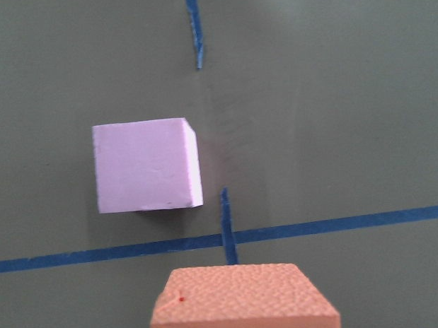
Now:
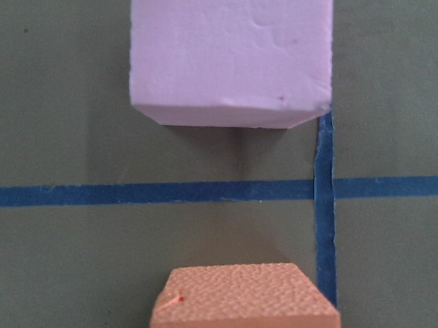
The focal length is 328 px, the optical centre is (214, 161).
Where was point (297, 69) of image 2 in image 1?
[175, 188]
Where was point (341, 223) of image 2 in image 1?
[240, 258]
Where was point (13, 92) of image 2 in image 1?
[46, 200]
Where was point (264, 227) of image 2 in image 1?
[194, 265]
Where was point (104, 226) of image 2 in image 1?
[101, 274]
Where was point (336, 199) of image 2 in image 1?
[236, 244]
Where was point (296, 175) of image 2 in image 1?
[210, 232]
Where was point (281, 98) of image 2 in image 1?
[170, 203]
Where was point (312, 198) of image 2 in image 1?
[222, 245]
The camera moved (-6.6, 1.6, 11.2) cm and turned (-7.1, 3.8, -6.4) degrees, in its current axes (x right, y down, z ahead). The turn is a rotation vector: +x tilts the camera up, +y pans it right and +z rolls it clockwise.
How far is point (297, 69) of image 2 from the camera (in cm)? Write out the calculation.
In image 1: (175, 188)
Lens distortion: small
Corrected for the turn = (175, 188) rotated by (7.1, -3.8, 6.4) degrees = (152, 142)
Parallax in x = 152 - 297 = -145 px
Pixels from centre = 152 - 214 = -62 px
Depth = (focal length * move right - pixels from centre * move ahead) / parallax = (328 * (-6.6) - (-62) * 11.2) / (-145) = (-2164.8 - (-694.4)) / (-145) = -1470.4 / (-145) = 10.1 cm
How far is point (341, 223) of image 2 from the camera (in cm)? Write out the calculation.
In image 1: (240, 258)
Lens distortion: small
Corrected for the turn = (240, 258) rotated by (7.1, -3.8, 6.4) degrees = (209, 216)
Parallax in x = 209 - 341 = -132 px
Pixels from centre = 209 - 214 = -5 px
Depth = (focal length * move right - pixels from centre * move ahead) / parallax = (328 * (-6.6) - (-5) * 11.2) / (-132) = (-2164.8 - (-56)) / (-132) = -2108.8 / (-132) = 16.0 cm
